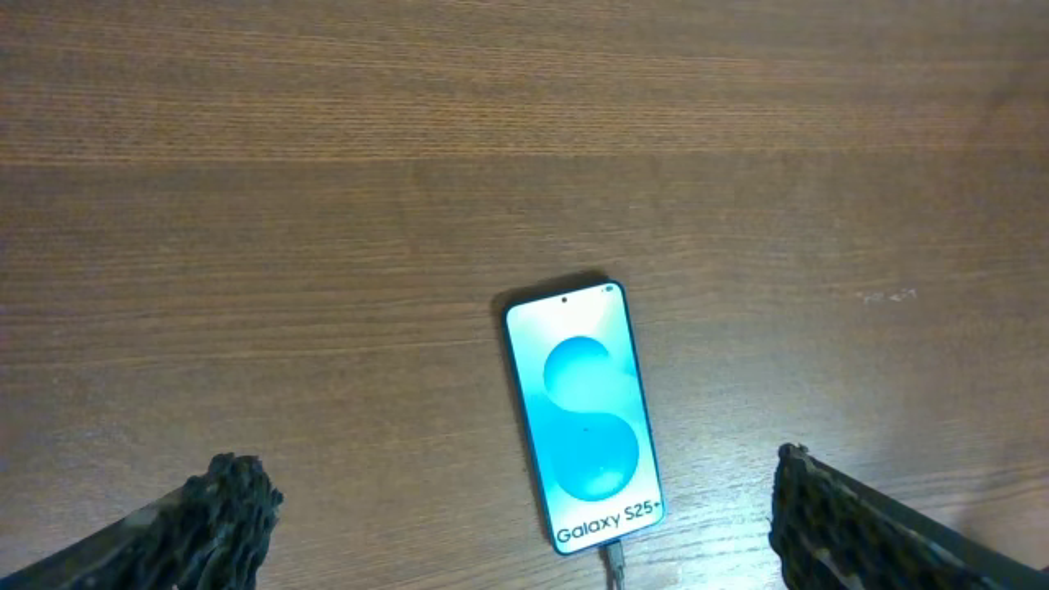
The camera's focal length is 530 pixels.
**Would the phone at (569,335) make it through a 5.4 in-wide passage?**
Yep

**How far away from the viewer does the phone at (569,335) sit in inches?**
12.2 in

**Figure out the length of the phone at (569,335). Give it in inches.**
6.1 in

